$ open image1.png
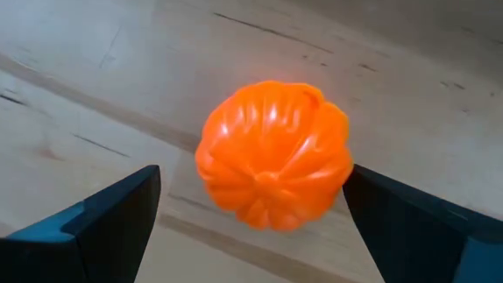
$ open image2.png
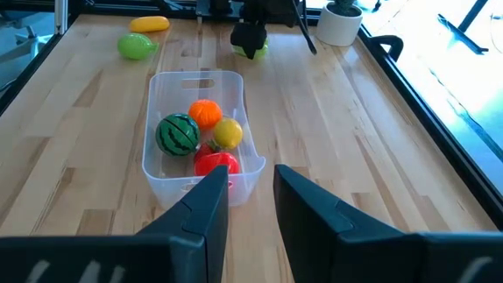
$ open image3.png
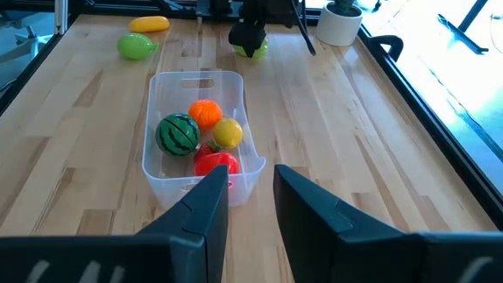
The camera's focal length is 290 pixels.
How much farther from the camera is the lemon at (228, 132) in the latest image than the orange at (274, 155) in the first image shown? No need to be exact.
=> 13 inches.
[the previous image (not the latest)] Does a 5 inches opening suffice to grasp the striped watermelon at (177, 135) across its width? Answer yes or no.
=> Yes.
